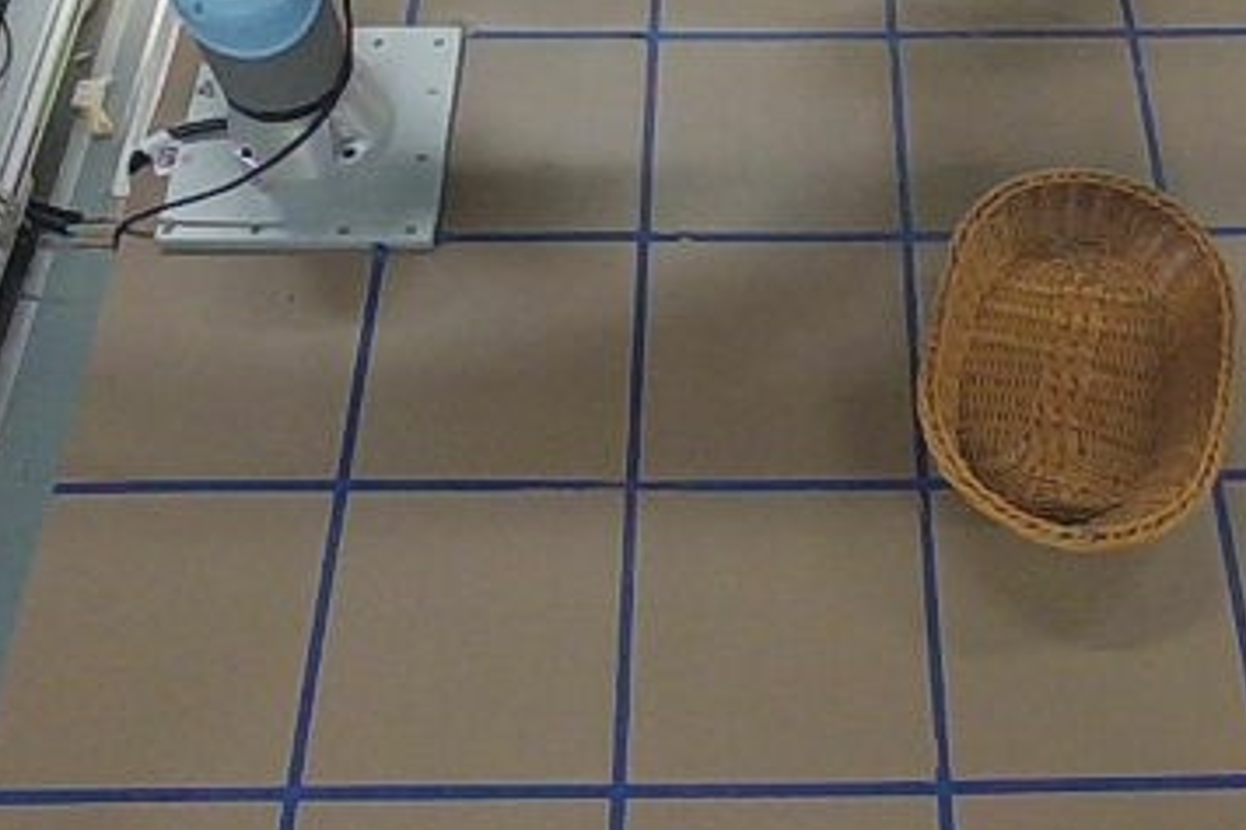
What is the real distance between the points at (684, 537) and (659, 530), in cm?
2.1
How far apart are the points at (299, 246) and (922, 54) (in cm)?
62.0
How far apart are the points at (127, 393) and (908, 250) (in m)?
0.690
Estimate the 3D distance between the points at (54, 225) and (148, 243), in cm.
115.0
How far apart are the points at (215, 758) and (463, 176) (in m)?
0.539
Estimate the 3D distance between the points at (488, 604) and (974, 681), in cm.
38.2
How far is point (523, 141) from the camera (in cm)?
123.2
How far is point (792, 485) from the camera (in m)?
1.062
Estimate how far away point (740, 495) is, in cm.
105.7
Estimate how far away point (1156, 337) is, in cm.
110.7
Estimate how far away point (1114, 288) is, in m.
1.134
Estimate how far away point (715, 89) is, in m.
1.266
